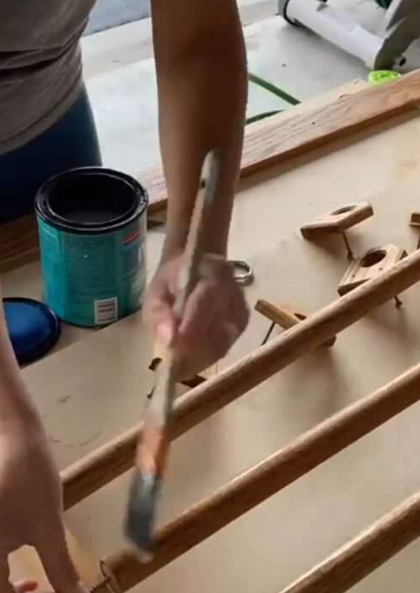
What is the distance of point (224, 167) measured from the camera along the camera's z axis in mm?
678

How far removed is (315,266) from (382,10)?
5.14 ft

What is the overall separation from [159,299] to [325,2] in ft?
5.53

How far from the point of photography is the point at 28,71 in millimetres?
812

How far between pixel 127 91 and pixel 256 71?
0.28 metres

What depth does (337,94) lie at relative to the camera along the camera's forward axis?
46.7 inches

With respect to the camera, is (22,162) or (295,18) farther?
(295,18)

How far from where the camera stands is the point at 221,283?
1.95ft

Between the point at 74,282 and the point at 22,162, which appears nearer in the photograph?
the point at 74,282

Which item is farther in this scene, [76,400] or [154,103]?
[154,103]

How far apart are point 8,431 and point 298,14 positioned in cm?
175

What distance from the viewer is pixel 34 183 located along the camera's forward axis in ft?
3.00

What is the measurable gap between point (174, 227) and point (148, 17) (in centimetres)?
160

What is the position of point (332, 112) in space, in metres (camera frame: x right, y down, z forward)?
(0.14, -0.21, 1.07)

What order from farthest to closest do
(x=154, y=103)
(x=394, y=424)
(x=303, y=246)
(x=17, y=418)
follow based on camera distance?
(x=154, y=103)
(x=303, y=246)
(x=394, y=424)
(x=17, y=418)

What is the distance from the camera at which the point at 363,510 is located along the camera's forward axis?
0.64 m

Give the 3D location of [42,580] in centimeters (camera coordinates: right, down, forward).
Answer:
(-11, 18, 59)

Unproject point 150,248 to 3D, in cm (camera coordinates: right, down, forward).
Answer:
(-6, -5, 89)

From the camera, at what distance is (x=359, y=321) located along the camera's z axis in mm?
779

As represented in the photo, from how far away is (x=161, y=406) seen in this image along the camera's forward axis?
0.47m

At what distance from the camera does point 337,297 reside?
2.67 ft

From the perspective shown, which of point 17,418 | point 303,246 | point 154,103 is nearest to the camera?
point 17,418

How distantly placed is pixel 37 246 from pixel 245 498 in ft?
1.29
